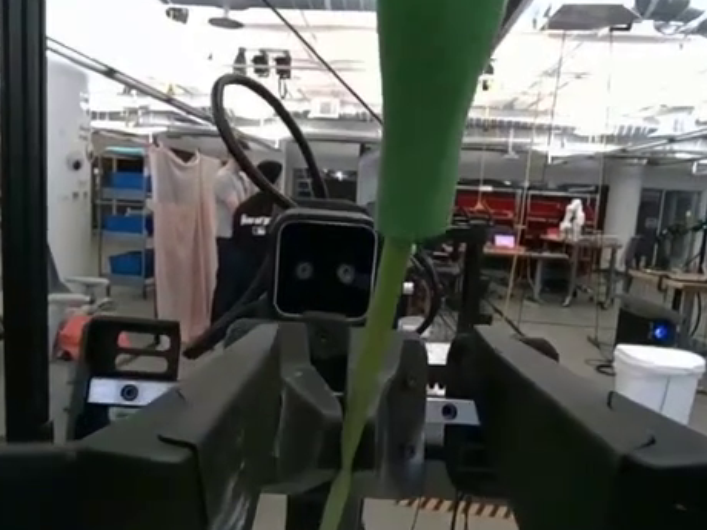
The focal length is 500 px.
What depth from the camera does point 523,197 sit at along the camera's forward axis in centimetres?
542.2

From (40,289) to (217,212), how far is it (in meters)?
4.327

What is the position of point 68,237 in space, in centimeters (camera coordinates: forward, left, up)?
(431.9, 256.4, 24.9)

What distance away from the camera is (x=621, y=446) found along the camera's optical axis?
0.203ft

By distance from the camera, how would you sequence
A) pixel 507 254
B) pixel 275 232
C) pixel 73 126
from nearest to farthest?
pixel 275 232 < pixel 73 126 < pixel 507 254

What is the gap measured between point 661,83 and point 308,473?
5.893 meters

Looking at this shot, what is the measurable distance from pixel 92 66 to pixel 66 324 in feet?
8.759

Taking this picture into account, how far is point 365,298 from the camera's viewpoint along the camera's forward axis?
224mm

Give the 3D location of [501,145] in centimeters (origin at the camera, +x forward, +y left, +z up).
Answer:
(531.9, -156.0, 126.7)

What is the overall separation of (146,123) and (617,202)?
5.128 metres

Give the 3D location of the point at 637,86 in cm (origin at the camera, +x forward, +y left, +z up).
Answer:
(490.0, -273.6, 172.5)

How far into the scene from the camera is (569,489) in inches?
2.86

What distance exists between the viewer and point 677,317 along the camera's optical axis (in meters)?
4.730

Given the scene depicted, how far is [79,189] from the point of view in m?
4.491

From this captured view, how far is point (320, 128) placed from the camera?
5270mm

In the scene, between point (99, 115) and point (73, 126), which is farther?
point (99, 115)

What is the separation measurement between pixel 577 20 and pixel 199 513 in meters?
4.258

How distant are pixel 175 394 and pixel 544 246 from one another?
6.220m

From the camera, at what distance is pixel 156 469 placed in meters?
0.052

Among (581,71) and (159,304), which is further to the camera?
(581,71)

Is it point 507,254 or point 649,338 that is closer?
point 649,338

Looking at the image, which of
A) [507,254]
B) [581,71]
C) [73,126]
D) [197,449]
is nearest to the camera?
[197,449]

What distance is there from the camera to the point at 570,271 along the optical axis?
5804mm
